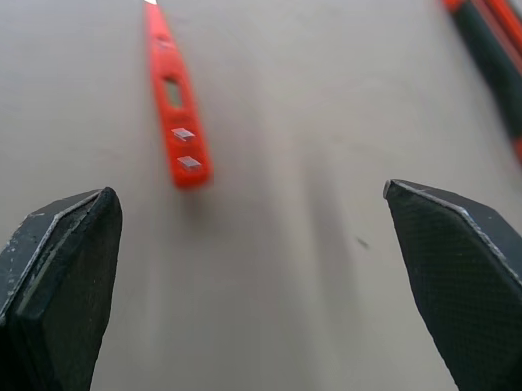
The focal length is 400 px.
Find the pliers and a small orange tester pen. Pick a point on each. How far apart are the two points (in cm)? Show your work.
Pliers: pixel (497, 34), depth ≈ 19.8 cm
Small orange tester pen: pixel (186, 147), depth ≈ 15.8 cm
Gap across the image ≈ 16.6 cm
Depth gap = 19.8 − 15.8 = 4.0 cm
Total distance = √(gap across the image² + depth gap²) = √(16.6² + 4.0²) = 17.1 cm
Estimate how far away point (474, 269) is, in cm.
6.7
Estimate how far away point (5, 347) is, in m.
0.055
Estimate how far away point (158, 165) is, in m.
0.158
